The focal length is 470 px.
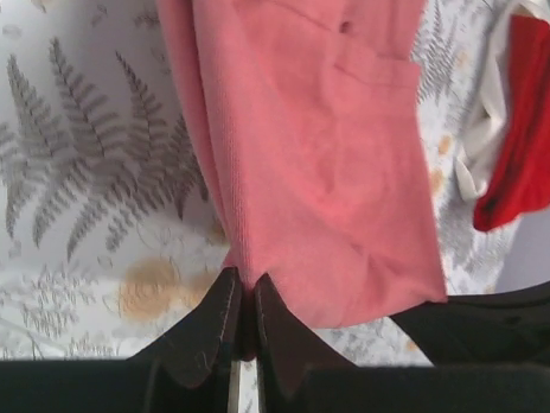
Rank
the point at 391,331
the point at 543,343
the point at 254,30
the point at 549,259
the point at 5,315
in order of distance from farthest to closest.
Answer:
the point at 549,259 > the point at 391,331 > the point at 543,343 > the point at 254,30 > the point at 5,315

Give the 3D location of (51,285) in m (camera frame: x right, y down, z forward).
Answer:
(-0.110, 0.039, 0.221)

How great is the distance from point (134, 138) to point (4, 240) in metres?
0.077

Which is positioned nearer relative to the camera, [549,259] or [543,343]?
[543,343]

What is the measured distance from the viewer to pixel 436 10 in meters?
0.395

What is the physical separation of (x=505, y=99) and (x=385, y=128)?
203 mm

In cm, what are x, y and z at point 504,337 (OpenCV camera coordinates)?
(14.3, 8.2, 29.3)

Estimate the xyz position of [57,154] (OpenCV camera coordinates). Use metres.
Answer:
(-0.099, -0.023, 0.206)

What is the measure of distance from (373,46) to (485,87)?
19.8cm

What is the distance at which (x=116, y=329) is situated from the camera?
0.256 m

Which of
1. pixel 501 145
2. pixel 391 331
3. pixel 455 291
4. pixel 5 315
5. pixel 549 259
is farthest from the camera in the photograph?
pixel 549 259

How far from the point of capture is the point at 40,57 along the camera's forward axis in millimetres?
191

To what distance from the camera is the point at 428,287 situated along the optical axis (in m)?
0.312

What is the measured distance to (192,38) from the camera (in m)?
0.193

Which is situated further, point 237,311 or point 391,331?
point 391,331

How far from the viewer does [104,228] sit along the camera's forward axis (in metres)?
0.234

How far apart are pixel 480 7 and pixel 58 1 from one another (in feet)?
1.292

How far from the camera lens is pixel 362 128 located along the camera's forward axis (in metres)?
0.323

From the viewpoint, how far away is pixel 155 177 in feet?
0.810

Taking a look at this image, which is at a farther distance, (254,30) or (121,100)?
(254,30)

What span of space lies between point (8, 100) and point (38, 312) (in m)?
0.102

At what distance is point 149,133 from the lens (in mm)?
237
